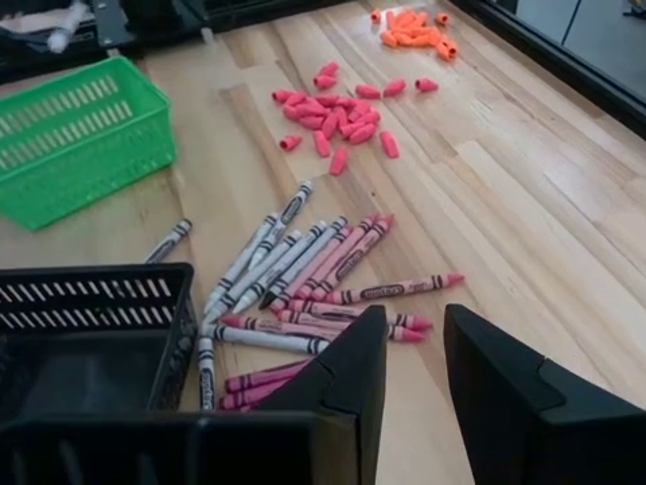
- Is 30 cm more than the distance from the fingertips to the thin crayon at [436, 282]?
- yes
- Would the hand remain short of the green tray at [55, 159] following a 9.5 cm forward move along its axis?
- yes
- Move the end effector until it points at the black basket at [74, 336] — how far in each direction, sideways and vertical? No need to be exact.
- left 21 cm and down 10 cm
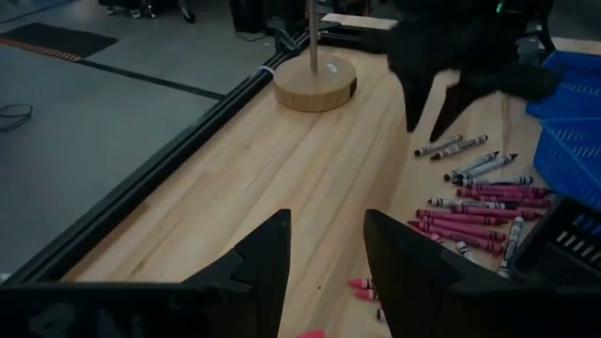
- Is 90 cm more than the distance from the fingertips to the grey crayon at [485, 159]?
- yes
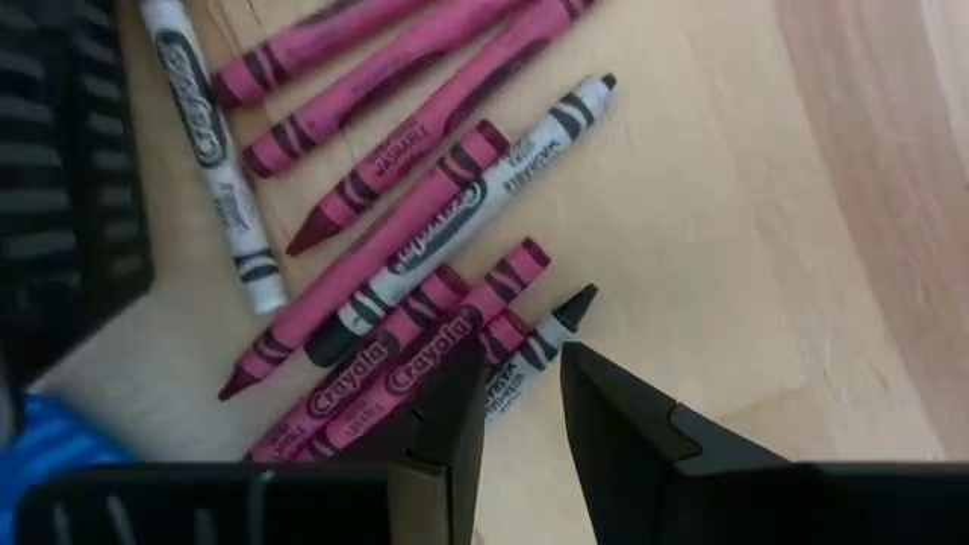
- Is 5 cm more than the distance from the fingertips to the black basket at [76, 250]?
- no
